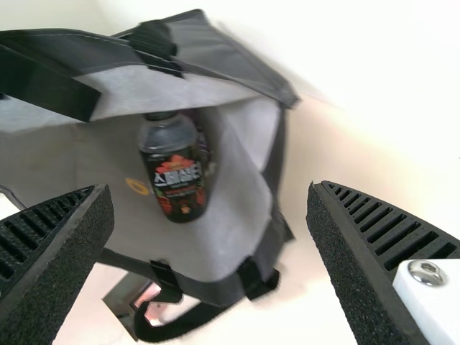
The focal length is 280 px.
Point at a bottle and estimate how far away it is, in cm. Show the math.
Pixel: (168, 134)
Opposite edges: (147, 171), (201, 162)
Size in pixels = sqrt((201 - 147)^2 + (171 - 162)^2) = 55 px
Physical size: about 6.4 cm
Distance from the camera = focal length * physical size / size in pixels = 280 * 6.4 / 55 = 32.6 cm
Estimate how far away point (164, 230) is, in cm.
36.7
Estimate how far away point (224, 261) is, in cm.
33.6
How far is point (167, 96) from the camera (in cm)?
20.8
